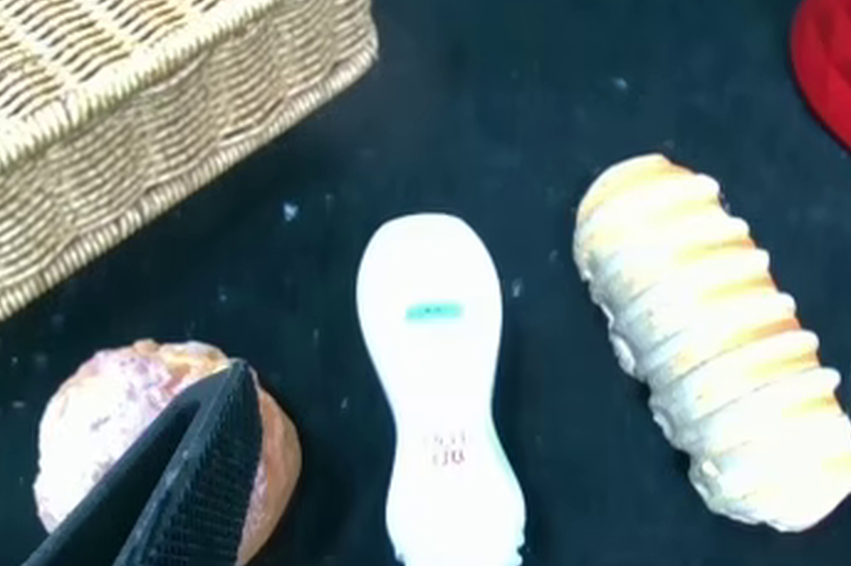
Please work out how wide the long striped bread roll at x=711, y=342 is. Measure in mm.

About 57 millimetres

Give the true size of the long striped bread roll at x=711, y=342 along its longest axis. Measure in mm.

About 145 millimetres

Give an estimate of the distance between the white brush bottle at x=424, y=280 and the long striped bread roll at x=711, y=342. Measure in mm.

About 98 millimetres

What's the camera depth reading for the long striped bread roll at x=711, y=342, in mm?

About 267 millimetres

